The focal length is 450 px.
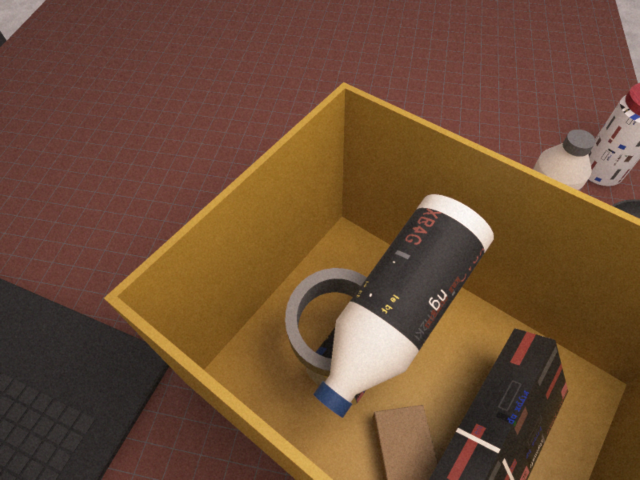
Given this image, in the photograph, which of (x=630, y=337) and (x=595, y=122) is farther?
(x=595, y=122)

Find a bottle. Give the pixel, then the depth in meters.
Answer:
(403,298), 0.352 meters

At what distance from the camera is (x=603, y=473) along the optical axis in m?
0.429

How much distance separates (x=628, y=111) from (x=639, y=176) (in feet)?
0.483

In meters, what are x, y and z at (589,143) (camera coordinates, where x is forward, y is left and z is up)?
(0.508, -0.301, 0.108)

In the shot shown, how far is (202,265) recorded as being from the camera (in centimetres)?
40.5

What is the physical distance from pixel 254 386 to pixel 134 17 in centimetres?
81.1

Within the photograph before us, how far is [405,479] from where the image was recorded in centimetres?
42.9

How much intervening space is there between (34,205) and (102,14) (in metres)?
0.500

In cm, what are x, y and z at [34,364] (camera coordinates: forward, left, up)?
(52.1, 32.9, -14.3)

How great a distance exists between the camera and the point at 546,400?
1.434ft

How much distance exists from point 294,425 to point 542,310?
299mm

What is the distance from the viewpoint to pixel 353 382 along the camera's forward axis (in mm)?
355

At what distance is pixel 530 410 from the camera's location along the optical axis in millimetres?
412

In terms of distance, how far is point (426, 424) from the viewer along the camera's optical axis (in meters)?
0.456

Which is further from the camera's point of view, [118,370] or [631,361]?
[118,370]

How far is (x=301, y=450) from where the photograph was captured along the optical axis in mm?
472
